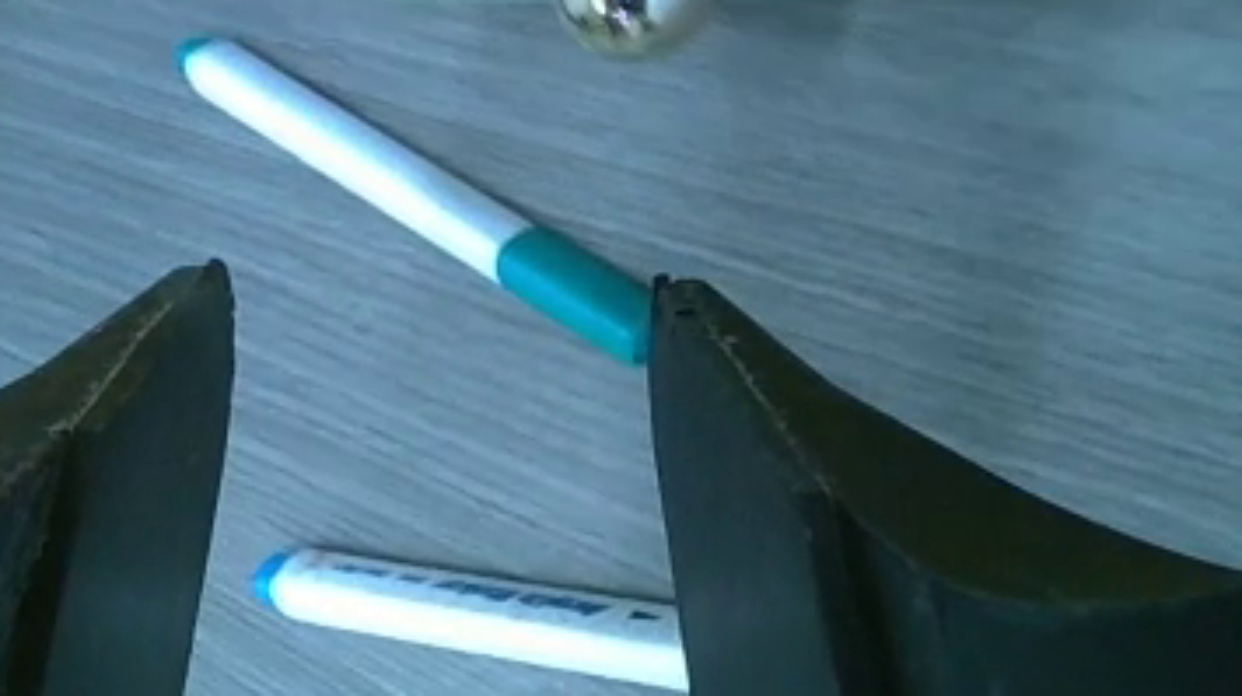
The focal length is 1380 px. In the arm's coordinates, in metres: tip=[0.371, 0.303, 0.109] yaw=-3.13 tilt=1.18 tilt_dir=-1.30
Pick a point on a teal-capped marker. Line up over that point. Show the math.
Teal-capped marker: at (418, 190)
Spot straight below the gripper: (741, 369)
Offset right in the picture ~ -0.059 m
Offset up in the picture ~ 0.035 m
Picture right, in the arm's axes = (cos(yaw), sin(yaw)) = (cos(-3.13), sin(-3.13)) = (-1.000, -0.012)
Picture up, in the arm's axes = (-sin(yaw), cos(yaw)) = (0.012, -1.000)
Move = offset right * picture right + offset up * picture up = -0.059 * (-1.000, -0.012) + 0.035 * (0.012, -1.000) = (0.059, -0.034) m
Target = tip + move = (0.371, 0.303) + (0.059, -0.034) = (0.430, 0.269) m
Distance to move = sqrt(0.059**2 + (-0.034)**2) = 0.068 m
Lined up before the move (within 0.02 m)? 0.068 >= 0.02, so no
